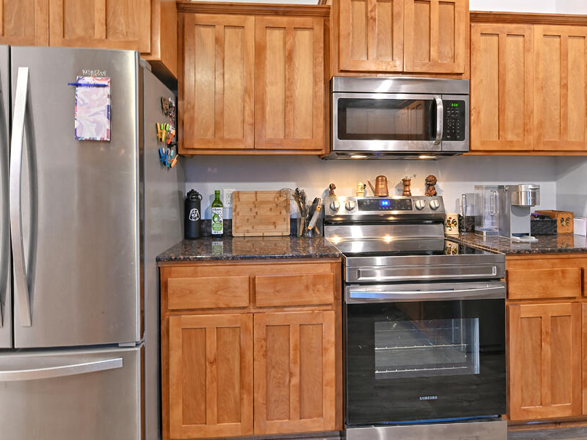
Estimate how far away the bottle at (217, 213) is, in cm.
211.9
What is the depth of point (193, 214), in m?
2.015
